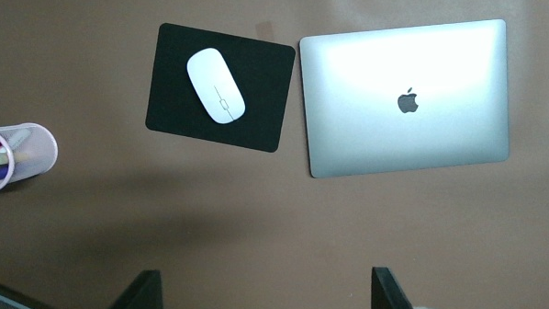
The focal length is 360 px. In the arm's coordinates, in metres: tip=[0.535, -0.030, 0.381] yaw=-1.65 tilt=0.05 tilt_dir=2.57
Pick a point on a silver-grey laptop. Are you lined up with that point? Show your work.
Silver-grey laptop: pixel (405, 98)
Spot straight below the gripper: (290, 148)
Error right in the picture ≈ 0.172 m
Error up in the picture ≈ 0.073 m
Picture right, in the arm's axes = (cos(yaw), sin(yaw)) = (cos(-1.65), sin(-1.65)) = (-0.079, -0.997)
Picture up, in the arm's axes = (-sin(yaw), cos(yaw)) = (0.997, -0.079)
Move = error right × picture right + error up × picture up = 0.172 × (-0.079, -0.997) + 0.073 × (0.997, -0.079) = (0.059, -0.177) m
New position = tip + move = (0.535, -0.030) + (0.059, -0.177) = (0.594, -0.207) m
Distance to move = √(0.059² + (-0.177)²) = 0.187 m
Lined up (within 0.02 m)? 0.187 ≥ 0.02, so no
